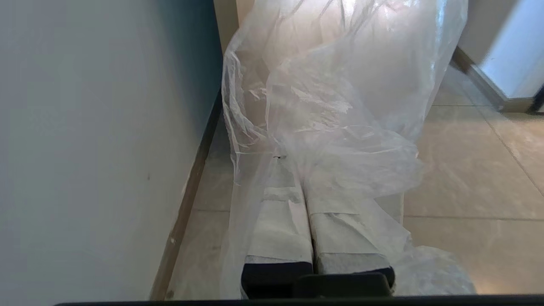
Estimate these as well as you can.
The distance from the camera to the spot at <202, 126> is one hundred seven centimetres.
The vector from the spot at <154, 148> to the spot at <202, 126> has a length of thirty-nine centimetres.
The photo places the spot at <154, 148> at a depth of sixty-nine centimetres.
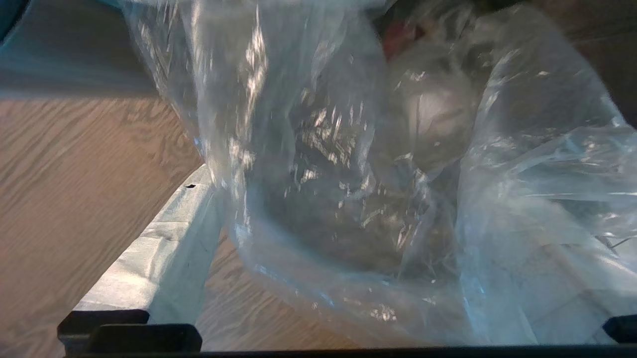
The distance from the camera to the spot at <210, 294> is fifty-two centimetres.
The vector from the spot at <101, 221> to the spot at <26, 342> has a length of thirty centimetres.
The photo places the spot at <65, 279> at a depth of fifty-three centimetres.
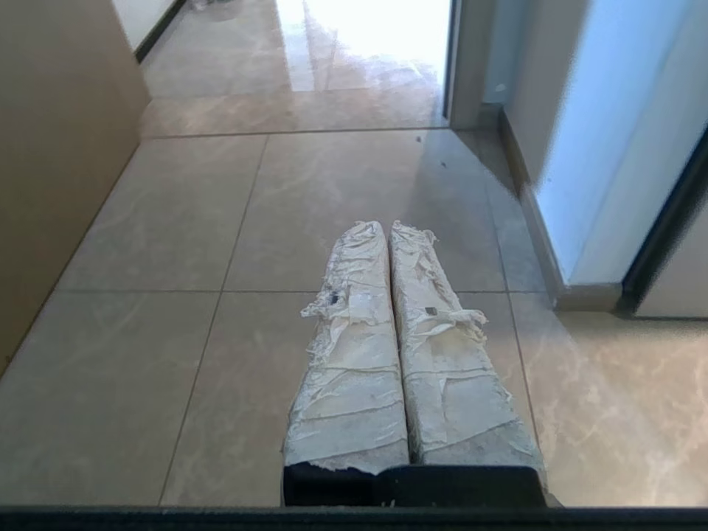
The distance from the camera to the spot at <499, 243> is one hundred eight centimetres.
The vector from the spot at <168, 414> to the spot at <499, 243> has a length of seventy-seven centimetres.
The photo places the spot at <168, 414> at a depth of eighty-four centimetres.
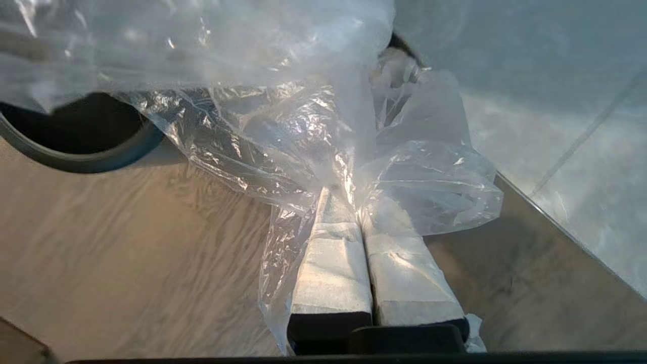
The distance from the camera to the spot at <430, 39> is sixty-one centimetres.
The vector from the spot at <529, 169> to the spot at <199, 279> has a length of seventy centimetres.
The photo places the spot at <449, 36> at a depth of sixty-one centimetres.
